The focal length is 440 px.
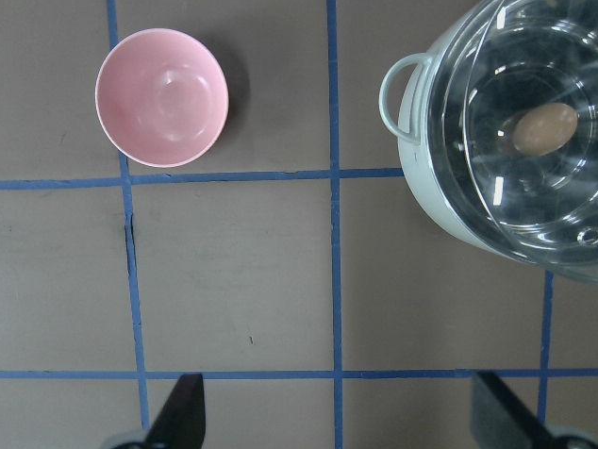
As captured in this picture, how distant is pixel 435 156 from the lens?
35.2 cm

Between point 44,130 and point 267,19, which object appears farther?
point 44,130

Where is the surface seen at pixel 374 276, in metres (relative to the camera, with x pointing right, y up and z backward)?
(0.087, -0.060, -0.500)

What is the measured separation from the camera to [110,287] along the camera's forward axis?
1.710ft

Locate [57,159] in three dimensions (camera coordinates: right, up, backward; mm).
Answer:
(-279, 74, -504)

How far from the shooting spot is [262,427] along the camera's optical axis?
0.534 meters

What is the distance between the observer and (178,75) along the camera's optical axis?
47.2cm

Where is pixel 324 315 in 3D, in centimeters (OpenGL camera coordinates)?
(3.0, -10.6, -51.0)

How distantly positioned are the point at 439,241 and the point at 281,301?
193 mm

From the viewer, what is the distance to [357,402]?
522 mm

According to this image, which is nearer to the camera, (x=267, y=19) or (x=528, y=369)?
(x=267, y=19)

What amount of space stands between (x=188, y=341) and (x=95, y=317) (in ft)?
0.380

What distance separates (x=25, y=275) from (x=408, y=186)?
460 millimetres

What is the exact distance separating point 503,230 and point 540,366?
0.237 m

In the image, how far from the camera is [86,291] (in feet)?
1.718

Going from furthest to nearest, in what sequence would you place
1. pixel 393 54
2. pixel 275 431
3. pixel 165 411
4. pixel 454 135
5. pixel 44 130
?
pixel 275 431
pixel 44 130
pixel 393 54
pixel 454 135
pixel 165 411

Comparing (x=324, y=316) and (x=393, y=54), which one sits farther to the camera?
(x=324, y=316)

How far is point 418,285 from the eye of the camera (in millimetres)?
498

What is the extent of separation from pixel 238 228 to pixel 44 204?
0.230m

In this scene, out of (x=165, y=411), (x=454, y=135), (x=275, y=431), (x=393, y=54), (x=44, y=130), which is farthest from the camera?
(x=275, y=431)

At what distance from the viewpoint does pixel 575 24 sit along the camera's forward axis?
385mm

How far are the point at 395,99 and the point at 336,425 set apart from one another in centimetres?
38.8

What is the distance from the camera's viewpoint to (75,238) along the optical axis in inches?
20.28
